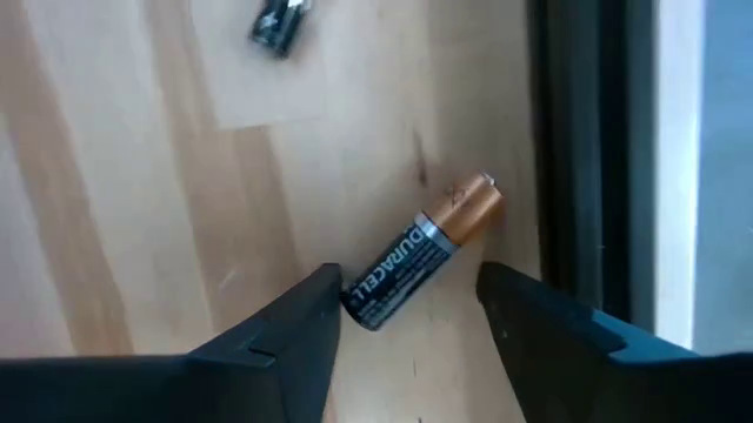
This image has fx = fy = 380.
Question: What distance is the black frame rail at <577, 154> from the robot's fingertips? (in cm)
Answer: 5.1 centimetres

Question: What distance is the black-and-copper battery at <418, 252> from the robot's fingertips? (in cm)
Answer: 1.9 centimetres

